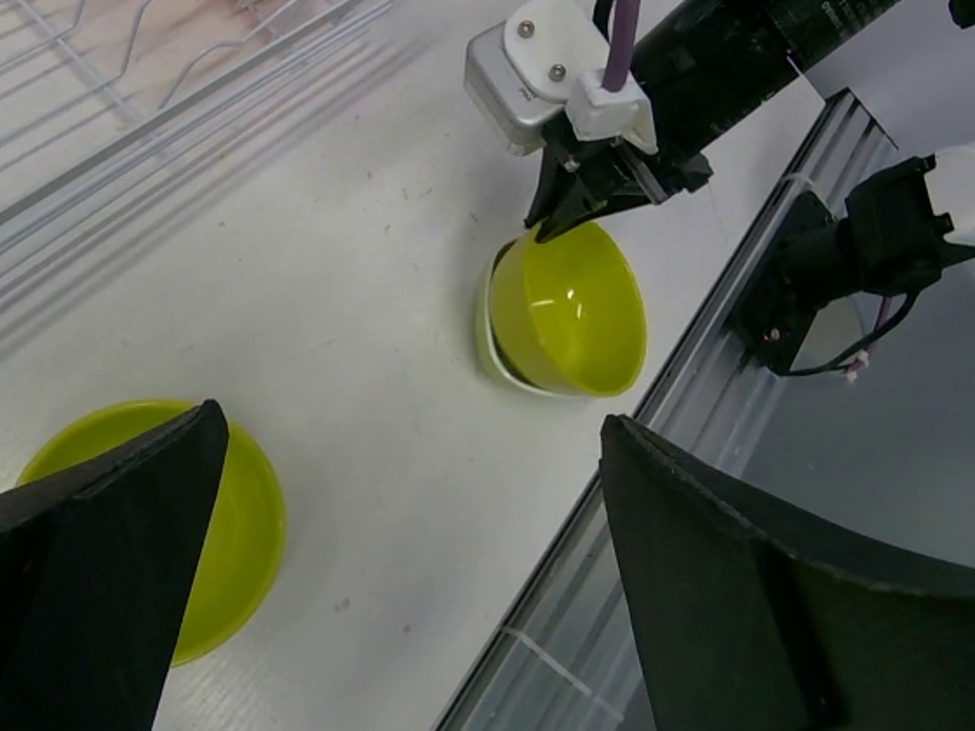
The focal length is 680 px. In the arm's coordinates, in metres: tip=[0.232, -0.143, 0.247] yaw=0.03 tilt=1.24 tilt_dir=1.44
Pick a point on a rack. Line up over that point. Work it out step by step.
Rack: at (54, 53)
Where the gripper would land: (247, 503)
Offset right in the image ≈ -0.124 m
Offset up in the image ≈ 0.241 m
Image right, in the arm's axes = (cos(yaw), sin(yaw)) = (cos(0.03), sin(0.03)) = (1.000, 0.030)
Image up, in the arm's axes = (-sin(yaw), cos(yaw)) = (-0.030, 1.000)
Move = offset right × image right + offset up × image up = -0.124 × (1.000, 0.030) + 0.241 × (-0.030, 1.000) = (-0.131, 0.237) m
Goal = tip + move = (0.232, -0.143) + (-0.131, 0.237) = (0.101, 0.094) m
Length of the move = √((-0.131)² + 0.237²) = 0.271 m
Lined up before moving (within 0.02 m)? 0.271 ≥ 0.02, so no
